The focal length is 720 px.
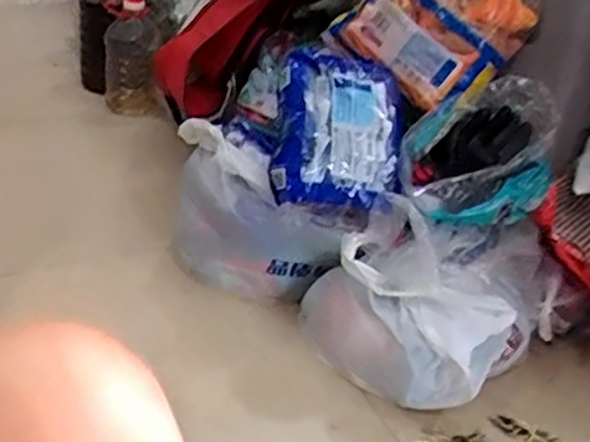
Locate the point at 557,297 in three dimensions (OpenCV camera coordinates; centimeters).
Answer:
(36.7, 10.7, 101.8)

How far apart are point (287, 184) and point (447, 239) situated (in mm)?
247

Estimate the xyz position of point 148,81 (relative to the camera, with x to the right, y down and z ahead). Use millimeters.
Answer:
(-347, -331, 1704)

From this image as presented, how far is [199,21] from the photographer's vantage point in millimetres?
1468

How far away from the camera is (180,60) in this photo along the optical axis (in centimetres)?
137.0

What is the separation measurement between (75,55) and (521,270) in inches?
58.17

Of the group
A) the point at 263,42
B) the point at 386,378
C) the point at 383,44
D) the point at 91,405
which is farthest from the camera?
the point at 263,42

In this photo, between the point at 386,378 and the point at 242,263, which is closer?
the point at 386,378

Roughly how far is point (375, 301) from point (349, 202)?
142 millimetres

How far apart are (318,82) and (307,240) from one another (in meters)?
0.227

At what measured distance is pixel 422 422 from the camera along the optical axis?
97.9 cm

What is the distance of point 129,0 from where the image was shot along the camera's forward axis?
1.591 m

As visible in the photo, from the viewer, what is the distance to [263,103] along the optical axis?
1192 mm

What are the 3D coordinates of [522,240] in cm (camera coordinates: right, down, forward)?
(33.7, 2.9, 107.8)

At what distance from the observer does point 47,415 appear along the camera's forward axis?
1.118 ft

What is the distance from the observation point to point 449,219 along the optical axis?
41.13 inches

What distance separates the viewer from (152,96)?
1701mm

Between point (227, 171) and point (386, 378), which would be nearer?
point (386, 378)

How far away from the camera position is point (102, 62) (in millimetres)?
1633

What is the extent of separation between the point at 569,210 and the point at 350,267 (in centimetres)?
38.5

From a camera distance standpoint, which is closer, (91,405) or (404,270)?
(91,405)

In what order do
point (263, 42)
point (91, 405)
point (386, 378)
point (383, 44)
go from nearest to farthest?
1. point (91, 405)
2. point (386, 378)
3. point (383, 44)
4. point (263, 42)

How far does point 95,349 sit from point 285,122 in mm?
705
